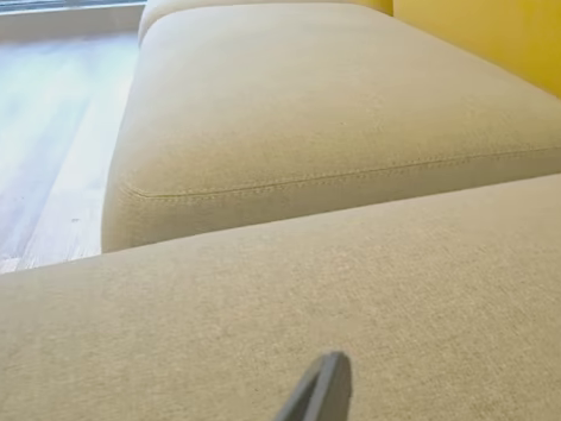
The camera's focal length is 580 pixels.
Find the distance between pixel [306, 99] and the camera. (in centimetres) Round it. around 70 centimetres
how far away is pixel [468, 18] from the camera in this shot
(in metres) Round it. around 1.11 metres
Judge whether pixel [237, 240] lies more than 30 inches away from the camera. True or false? false
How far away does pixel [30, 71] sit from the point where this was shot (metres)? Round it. around 2.92 metres
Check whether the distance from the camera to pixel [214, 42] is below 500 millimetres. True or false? false
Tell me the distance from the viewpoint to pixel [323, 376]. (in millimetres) around 93 millimetres
